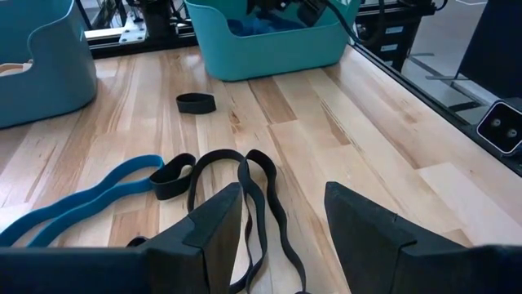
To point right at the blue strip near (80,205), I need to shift 7.4 in to the left and 3.3 in down.
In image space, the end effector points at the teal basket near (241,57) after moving up.
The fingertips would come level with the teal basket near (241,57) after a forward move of 12.6 in.
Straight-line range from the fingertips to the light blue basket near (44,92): 15.3 in.
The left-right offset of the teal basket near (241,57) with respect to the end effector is 1.7 in to the left.
